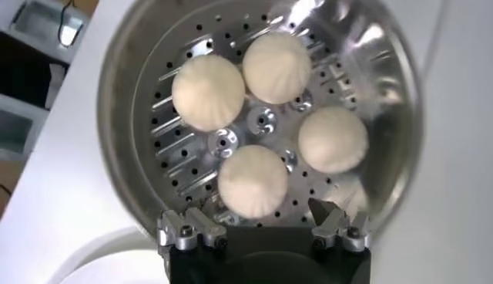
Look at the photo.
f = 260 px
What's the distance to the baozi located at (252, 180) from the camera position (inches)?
10.0 in.
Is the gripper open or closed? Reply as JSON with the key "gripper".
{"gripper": "open"}
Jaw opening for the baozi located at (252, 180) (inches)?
2.9 in.
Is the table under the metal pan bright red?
No, it's white.
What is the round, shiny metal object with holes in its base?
A steamer basket.
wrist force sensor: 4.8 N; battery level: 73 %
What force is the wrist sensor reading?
The wrist force sensor reads 4.8 N.
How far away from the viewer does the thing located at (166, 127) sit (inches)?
10.8 in.
